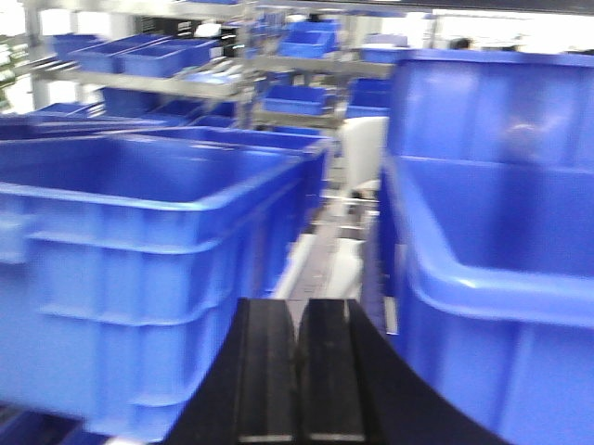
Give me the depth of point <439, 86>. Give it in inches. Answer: roughly 24 in
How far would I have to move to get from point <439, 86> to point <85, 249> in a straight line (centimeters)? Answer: roughly 49 cm
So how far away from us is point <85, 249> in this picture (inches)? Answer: roughly 11 in
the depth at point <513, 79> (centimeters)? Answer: roughly 59 cm
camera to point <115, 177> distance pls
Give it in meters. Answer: roughly 0.69 m
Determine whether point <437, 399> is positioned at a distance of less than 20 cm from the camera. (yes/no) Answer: yes
